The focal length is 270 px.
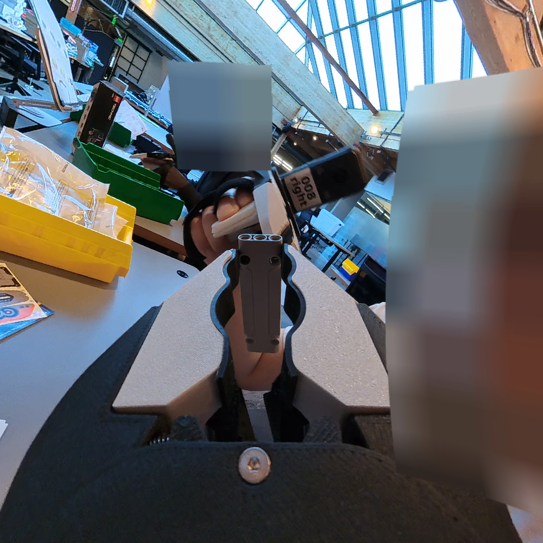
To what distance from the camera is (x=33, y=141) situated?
511mm

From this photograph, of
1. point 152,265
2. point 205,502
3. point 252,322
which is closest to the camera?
point 205,502

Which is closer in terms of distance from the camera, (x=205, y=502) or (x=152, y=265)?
(x=205, y=502)

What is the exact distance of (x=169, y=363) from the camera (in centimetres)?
7.3

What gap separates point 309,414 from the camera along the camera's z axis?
72 mm

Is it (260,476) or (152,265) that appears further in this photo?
(152,265)

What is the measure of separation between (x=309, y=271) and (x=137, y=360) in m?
0.070

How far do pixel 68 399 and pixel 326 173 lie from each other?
0.888ft

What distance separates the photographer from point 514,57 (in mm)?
2395

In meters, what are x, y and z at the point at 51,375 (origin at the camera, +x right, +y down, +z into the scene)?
(-0.274, 0.132, 0.329)

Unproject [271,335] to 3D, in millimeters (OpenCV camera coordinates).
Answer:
(1, 41, 171)

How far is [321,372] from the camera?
71 mm

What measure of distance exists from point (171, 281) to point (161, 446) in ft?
2.231

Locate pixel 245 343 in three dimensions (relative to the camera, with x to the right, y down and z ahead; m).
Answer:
(-0.042, 0.120, 0.443)

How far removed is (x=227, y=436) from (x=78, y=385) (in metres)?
0.384

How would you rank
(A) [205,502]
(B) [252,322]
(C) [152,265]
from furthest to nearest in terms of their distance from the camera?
1. (C) [152,265]
2. (B) [252,322]
3. (A) [205,502]

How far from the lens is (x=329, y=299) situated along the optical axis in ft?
0.320

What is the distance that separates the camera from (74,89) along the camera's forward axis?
113.8 centimetres

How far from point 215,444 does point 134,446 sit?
0.058 ft

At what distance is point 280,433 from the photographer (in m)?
0.410

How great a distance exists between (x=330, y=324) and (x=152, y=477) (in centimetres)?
5.9

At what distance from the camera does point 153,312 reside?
3.58 inches

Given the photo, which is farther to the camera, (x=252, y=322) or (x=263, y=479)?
(x=252, y=322)
